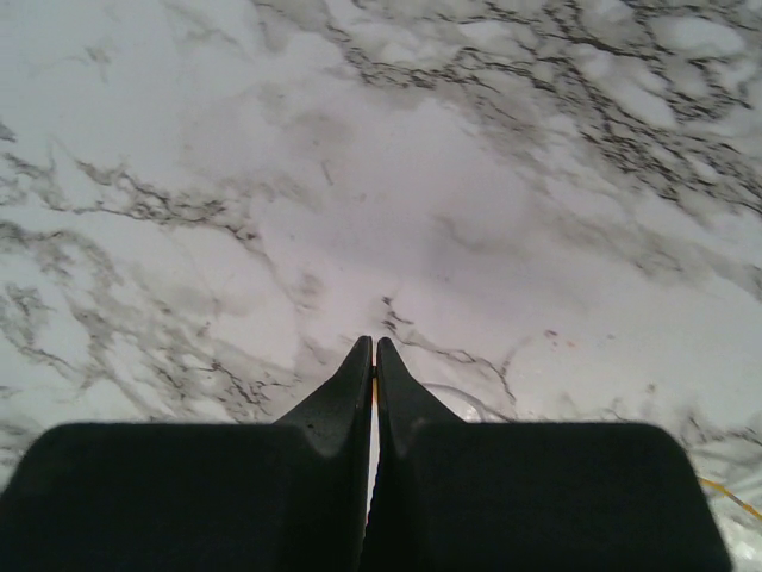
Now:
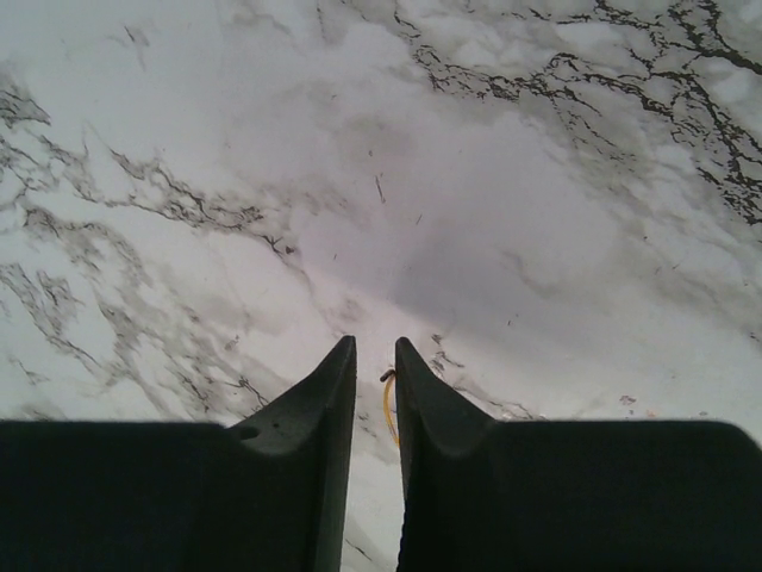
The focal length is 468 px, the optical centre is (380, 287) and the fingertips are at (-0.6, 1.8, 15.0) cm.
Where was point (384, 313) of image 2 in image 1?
[339, 284]
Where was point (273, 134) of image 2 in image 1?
[229, 133]
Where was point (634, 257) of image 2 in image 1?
[541, 210]
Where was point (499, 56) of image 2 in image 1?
[416, 53]
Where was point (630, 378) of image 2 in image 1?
[551, 314]
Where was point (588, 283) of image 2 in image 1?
[508, 235]
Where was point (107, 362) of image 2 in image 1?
[82, 365]
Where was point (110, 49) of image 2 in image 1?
[72, 68]
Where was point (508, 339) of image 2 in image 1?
[448, 292]
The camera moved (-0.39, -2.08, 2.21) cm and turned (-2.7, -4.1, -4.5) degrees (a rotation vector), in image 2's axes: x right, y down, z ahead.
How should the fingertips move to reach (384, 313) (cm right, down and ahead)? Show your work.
Match in image 1: (339, 284)
Lens distortion: small
Corrected for the turn = (339, 284) rotated by (2.7, 4.1, 4.5) degrees = (374, 260)
Shift in y = 260 - 313 = -53 px
Pixels from centre = 260 - 287 = -27 px
Depth = (focal length * move down - pixels from centre * move ahead) / shift = (468 * (-2.08) - (-27) * 2.21) / (-53) = (-973.44 - (-59.67)) / (-53) = -913.77 / (-53) = 17.2 cm
Right of the camera = (x - centre x) * depth / focal length = (384 - 380) * 17.2 / 468 = 0.1 cm
Down from the camera = (y - centre y) * depth / focal length = (313 - 287) * 17.2 / 468 = 1.0 cm
From the fingertips = (right, down, depth) - fingertips = (0.1, 1.0, 17.2) - (-0.6, 1.8, 15.0) = (0.7, -0.8, 2.2) cm
Between the fingers? no
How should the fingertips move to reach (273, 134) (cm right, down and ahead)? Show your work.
Match in image 1: (229, 133)
Lens distortion: small
Corrected for the turn = (229, 133) rotated by (2.7, 4.1, 4.5) degrees = (276, 101)
Shift in y = 101 - 134 = -33 px
Pixels from centre = 101 - 287 = -186 px
Depth = (focal length * move down - pixels from centre * move ahead) / shift = (468 * (-2.08) - (-186) * 2.21) / (-33) = (-973.44 - (-411.06)) / (-33) = -562.38 / (-33) = 17.0 cm
Right of the camera = (x - centre x) * depth / focal length = (273 - 380) * 17.0 / 468 = -3.9 cm
Down from the camera = (y - centre y) * depth / focal length = (134 - 287) * 17.0 / 468 = -5.6 cm
From the fingertips = (right, down, depth) - fingertips = (-3.9, -5.6, 17.0) - (-0.6, 1.8, 15.0) = (-3.3, -7.4, 2.0) cm
Between the fingers? no
